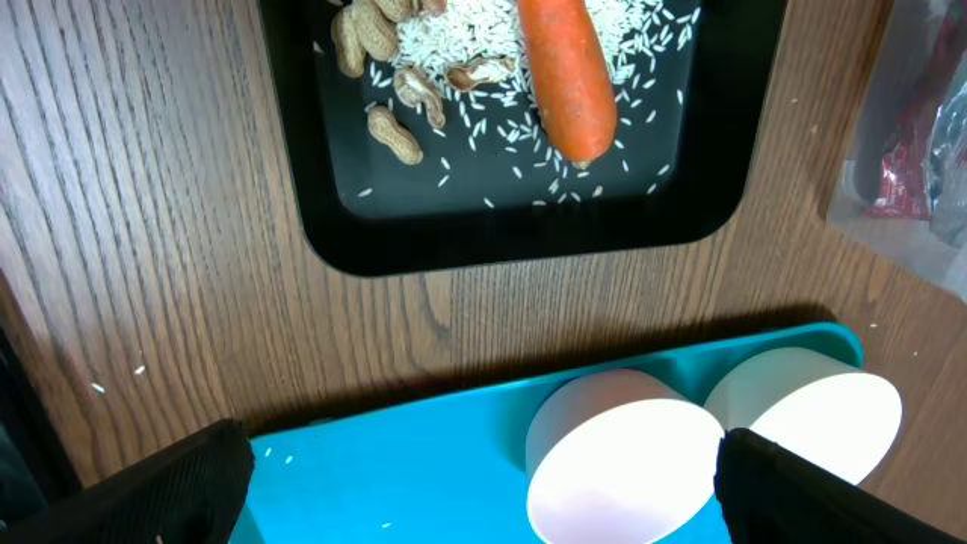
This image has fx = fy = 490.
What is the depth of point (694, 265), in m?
0.28
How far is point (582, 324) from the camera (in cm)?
28.1
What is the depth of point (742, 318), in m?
0.30
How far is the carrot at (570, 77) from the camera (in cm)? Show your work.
Real span ≈ 2.8 cm
Edges: (533, 85), (606, 71)
Span in pixels = sqrt((606 - 533)^2 + (85 - 71)^2) = 74 px
Distance = focal length * real span / span in pixels = 490 * 2.8 / 74 = 18.5 cm
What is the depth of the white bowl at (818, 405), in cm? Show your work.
Real span ≈ 10.8 cm
Edges: (732, 371), (892, 441)
Span in pixels = sqrt((892 - 732)^2 + (441 - 371)^2) = 175 px
Distance = focal length * real span / span in pixels = 490 * 10.8 / 175 = 30.2 cm
